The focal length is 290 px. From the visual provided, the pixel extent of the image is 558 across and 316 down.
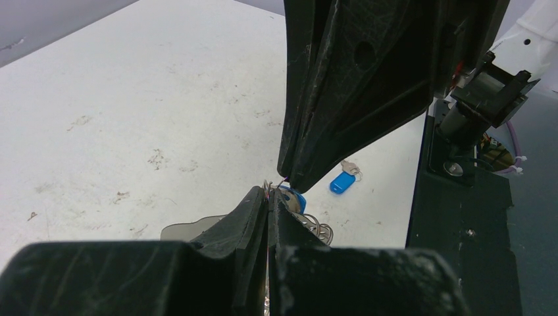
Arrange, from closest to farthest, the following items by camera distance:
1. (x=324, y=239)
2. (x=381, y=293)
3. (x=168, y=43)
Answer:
(x=381, y=293) → (x=324, y=239) → (x=168, y=43)

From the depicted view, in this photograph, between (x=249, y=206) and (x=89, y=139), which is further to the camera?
(x=89, y=139)

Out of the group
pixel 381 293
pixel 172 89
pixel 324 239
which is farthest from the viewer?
pixel 172 89

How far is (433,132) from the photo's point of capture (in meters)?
0.49

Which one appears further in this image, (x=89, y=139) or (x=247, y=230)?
(x=89, y=139)

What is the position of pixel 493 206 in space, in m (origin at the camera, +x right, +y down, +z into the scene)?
(0.317, 0.066, 0.413)

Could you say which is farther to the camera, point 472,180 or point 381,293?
point 472,180

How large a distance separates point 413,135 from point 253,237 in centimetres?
47.5

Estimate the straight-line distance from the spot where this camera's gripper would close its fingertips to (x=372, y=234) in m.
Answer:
0.26

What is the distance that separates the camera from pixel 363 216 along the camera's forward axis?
0.38 meters

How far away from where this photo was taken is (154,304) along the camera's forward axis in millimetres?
31

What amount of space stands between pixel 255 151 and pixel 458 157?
12.98 inches

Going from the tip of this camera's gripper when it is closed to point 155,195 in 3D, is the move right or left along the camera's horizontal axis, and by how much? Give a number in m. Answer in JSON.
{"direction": "left", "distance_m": 0.151}

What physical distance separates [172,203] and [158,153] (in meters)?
0.09

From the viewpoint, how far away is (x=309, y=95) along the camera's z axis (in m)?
0.12

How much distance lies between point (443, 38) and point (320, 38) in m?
0.04

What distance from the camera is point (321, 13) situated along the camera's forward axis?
101 millimetres

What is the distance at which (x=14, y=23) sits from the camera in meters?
0.51

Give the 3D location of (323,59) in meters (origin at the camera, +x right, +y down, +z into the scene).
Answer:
(0.017, -0.037, 0.104)

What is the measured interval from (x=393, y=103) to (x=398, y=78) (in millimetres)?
11

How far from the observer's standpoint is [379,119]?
0.14 metres

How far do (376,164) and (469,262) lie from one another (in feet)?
0.57

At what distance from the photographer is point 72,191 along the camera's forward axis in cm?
35.4

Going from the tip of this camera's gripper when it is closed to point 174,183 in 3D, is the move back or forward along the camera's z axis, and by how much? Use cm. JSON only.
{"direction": "forward", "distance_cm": 22.9}

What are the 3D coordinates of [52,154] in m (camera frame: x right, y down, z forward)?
(-0.308, -0.010, 0.385)

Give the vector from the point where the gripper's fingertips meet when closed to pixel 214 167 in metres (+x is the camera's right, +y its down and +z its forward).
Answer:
(-0.084, -0.008, 0.253)

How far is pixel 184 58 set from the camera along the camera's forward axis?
55.4 centimetres
